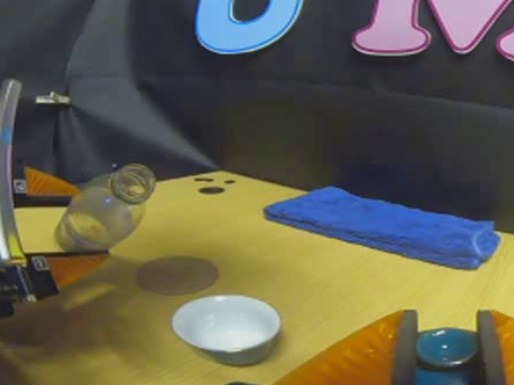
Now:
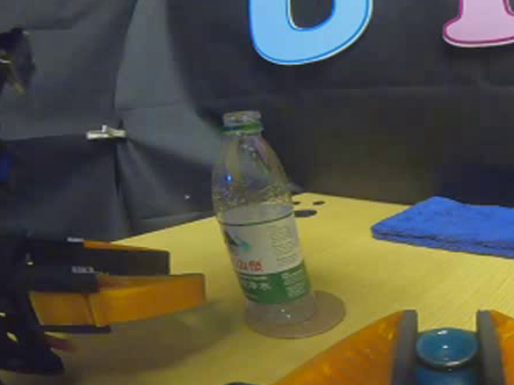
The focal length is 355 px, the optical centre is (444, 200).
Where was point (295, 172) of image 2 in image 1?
[211, 150]
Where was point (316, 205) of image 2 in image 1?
[226, 184]
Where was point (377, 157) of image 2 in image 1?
[282, 145]
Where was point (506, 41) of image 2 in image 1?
[405, 52]
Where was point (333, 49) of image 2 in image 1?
[259, 43]
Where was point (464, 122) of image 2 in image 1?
[357, 122]
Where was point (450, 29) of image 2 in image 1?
[360, 36]
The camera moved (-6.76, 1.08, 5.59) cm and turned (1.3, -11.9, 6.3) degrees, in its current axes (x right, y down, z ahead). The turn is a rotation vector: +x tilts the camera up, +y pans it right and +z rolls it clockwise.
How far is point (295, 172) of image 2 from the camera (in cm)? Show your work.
Match in image 1: (211, 150)
Lens distortion: too large to triangulate
Depth by eye: about 69.0 cm
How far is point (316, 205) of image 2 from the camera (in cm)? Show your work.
Match in image 1: (226, 184)
Lens distortion: too large to triangulate
Depth by eye: about 63.4 cm
